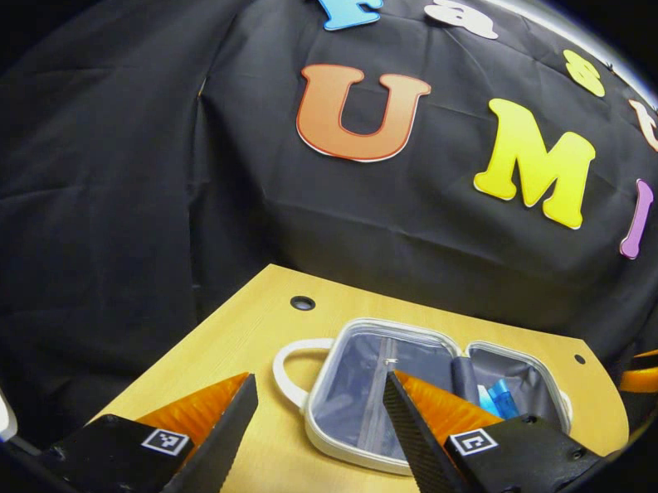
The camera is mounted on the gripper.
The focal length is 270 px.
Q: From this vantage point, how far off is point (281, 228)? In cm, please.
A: 63.7cm
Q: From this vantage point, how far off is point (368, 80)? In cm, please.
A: 50.9cm
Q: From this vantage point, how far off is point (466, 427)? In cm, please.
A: 7.1cm
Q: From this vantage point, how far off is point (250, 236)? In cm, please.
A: 66.9cm
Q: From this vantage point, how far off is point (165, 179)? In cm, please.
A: 52.4cm
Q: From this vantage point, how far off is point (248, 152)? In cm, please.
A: 57.4cm
